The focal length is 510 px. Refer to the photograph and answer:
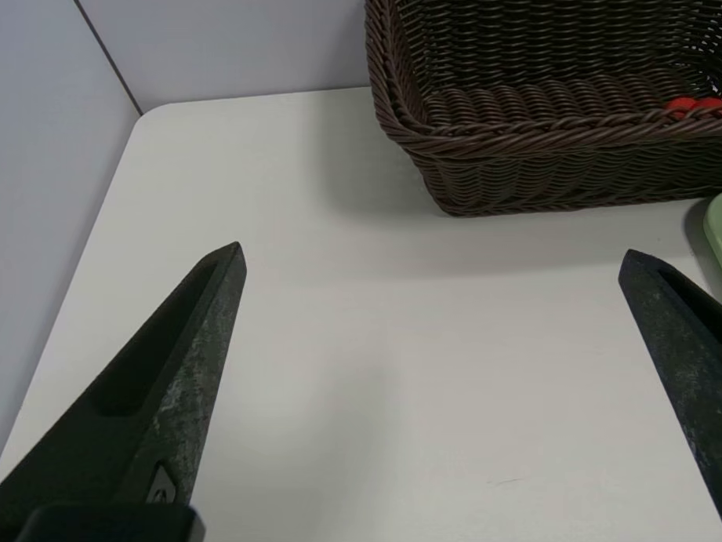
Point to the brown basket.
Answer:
[596, 158]

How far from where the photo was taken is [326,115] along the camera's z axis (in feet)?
1.419

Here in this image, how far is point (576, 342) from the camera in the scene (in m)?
0.287

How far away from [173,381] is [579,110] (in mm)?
386

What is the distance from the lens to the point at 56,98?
37.0 cm

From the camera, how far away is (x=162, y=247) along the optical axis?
0.370 meters

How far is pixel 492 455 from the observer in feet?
0.849

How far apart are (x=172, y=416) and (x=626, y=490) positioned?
0.242 m

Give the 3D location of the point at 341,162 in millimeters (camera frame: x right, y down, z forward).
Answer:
(-15, -84, 397)

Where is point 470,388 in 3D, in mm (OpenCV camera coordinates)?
(62, 66, 281)

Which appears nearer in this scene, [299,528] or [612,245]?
[299,528]

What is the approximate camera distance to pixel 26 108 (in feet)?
1.116

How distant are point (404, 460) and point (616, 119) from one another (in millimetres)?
206

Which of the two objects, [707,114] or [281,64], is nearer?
[707,114]

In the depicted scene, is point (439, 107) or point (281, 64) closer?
point (439, 107)

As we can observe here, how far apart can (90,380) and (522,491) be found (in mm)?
258

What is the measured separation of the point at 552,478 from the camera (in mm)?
248

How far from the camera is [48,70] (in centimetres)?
36.5
